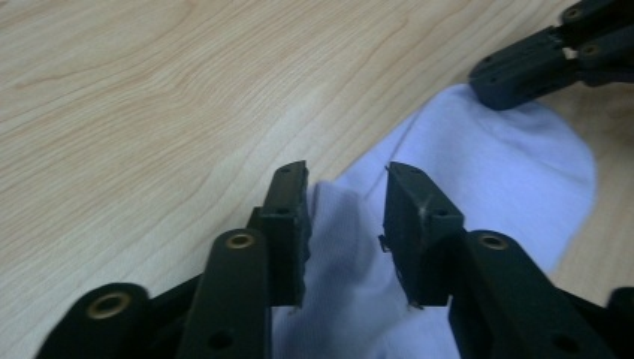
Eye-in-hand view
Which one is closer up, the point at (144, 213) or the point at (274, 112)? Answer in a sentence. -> When the point at (144, 213) and the point at (274, 112) are compared by distance to the camera, the closer is the point at (144, 213).
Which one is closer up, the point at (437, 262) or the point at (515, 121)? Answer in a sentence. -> When the point at (437, 262) and the point at (515, 121) are compared by distance to the camera, the closer is the point at (437, 262).
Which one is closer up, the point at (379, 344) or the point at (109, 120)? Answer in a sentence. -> When the point at (379, 344) and the point at (109, 120) are compared by distance to the camera, the closer is the point at (379, 344).
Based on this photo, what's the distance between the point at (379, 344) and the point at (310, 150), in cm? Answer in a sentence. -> The vector from the point at (379, 344) to the point at (310, 150) has a length of 8.6 cm.
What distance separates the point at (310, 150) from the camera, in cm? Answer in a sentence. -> The distance from the camera to the point at (310, 150) is 15.3 cm.
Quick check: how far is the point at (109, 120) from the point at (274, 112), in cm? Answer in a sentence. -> The distance separating the point at (109, 120) and the point at (274, 112) is roughly 7.5 cm.
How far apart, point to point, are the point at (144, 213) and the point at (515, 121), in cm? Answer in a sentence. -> Going straight from the point at (144, 213) to the point at (515, 121) covers 18.0 cm.
